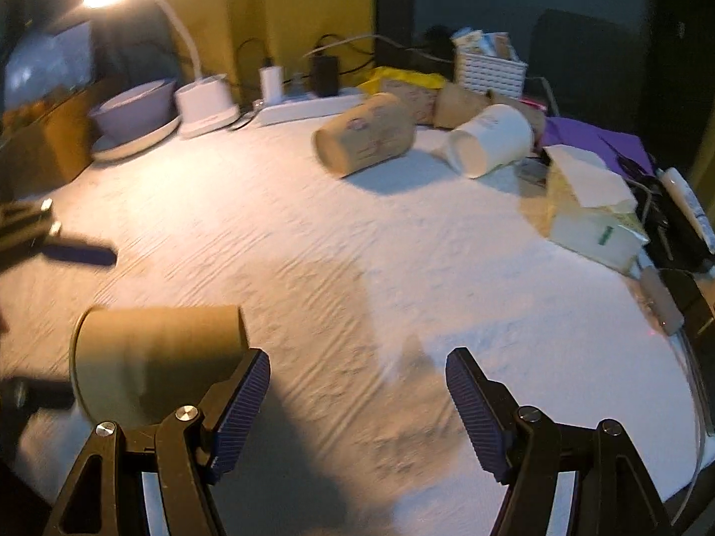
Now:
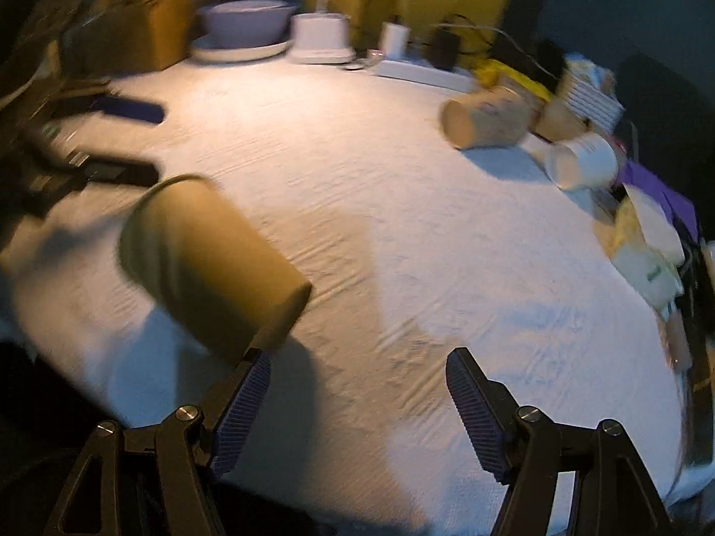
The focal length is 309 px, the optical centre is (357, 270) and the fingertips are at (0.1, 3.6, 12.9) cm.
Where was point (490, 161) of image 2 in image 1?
[379, 179]
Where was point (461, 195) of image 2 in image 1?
[343, 231]
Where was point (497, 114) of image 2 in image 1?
[366, 126]
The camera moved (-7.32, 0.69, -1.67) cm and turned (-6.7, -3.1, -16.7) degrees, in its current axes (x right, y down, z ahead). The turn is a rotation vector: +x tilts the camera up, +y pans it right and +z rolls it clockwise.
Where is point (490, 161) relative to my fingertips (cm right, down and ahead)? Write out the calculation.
In image 1: (379, 179)
Lens distortion: too large to triangulate
Estimated depth ≈ 29.1 cm
Right of the camera ≈ 14.0 cm
Down from the camera ≈ -11.6 cm
From the fingertips = (right, down, depth) − fingertips = (14.0, -11.6, 29.1) − (0.1, 3.6, 12.9) = (13.9, -15.2, 16.2) cm
Would the fingertips close on that exact spot? no
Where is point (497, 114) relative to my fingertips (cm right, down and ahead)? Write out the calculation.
In image 1: (366, 126)
Lens distortion: too large to triangulate
Estimated depth ≈ 25.6 cm
Right of the camera ≈ 13.9 cm
Down from the camera ≈ -15.6 cm
From the fingertips = (right, down, depth) − fingertips = (13.9, -15.6, 25.6) − (0.1, 3.6, 12.9) = (13.8, -19.2, 12.7) cm
Would the fingertips close on that exact spot? no
